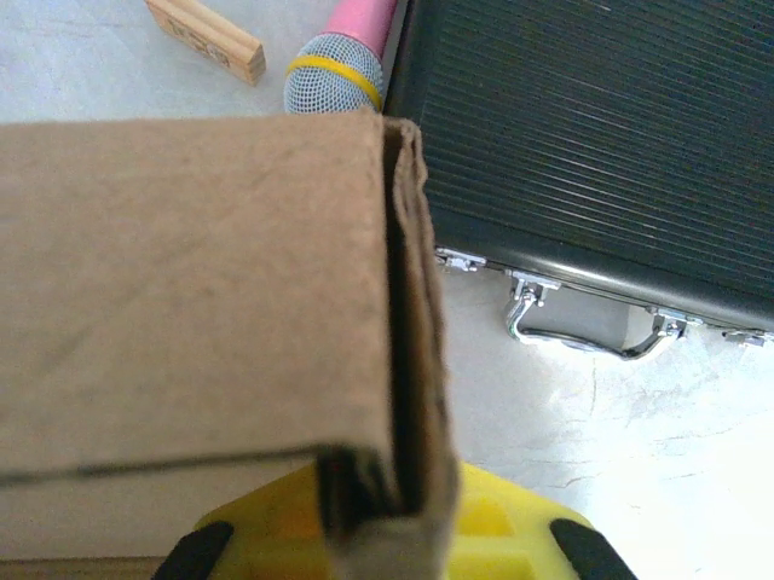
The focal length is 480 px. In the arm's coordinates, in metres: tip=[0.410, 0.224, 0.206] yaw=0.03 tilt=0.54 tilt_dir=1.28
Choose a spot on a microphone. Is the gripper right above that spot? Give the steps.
Microphone: pixel (334, 75)
Going straight down, the gripper lands at: (337, 383)
Offset right in the image ≈ 0.000 m
Offset up in the image ≈ 0.145 m
Image right, in the arm's axes = (cos(yaw), sin(yaw)) = (cos(0.03), sin(0.03)) = (1.000, 0.030)
Image up, in the arm's axes = (-sin(yaw), cos(yaw)) = (-0.030, 1.000)
Move = offset right * image right + offset up * image up = 0.000 * (1.000, 0.030) + 0.145 * (-0.030, 1.000) = (-0.004, 0.145) m
Target = tip + move = (0.410, 0.224) + (-0.004, 0.145) = (0.406, 0.369) m
Length of the move = sqrt((-0.004)^2 + 0.145^2) = 0.145 m
Lined up (within 0.02 m)? 0.145 >= 0.02, so no
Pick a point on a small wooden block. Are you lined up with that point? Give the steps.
Small wooden block: pixel (189, 21)
Going straight down, the gripper lands at: (337, 383)
Offset right in the image ≈ -0.071 m
Offset up in the image ≈ 0.179 m
Image right, in the arm's axes = (cos(yaw), sin(yaw)) = (cos(0.03), sin(0.03)) = (1.000, 0.030)
Image up, in the arm's axes = (-sin(yaw), cos(yaw)) = (-0.030, 1.000)
Move = offset right * image right + offset up * image up = -0.071 * (1.000, 0.030) + 0.179 * (-0.030, 1.000) = (-0.076, 0.177) m
Target = tip + move = (0.410, 0.224) + (-0.076, 0.177) = (0.334, 0.401) m
Length of the move = sqrt((-0.076)^2 + 0.177^2) = 0.193 m
Lined up (within 0.02 m)? 0.193 >= 0.02, so no
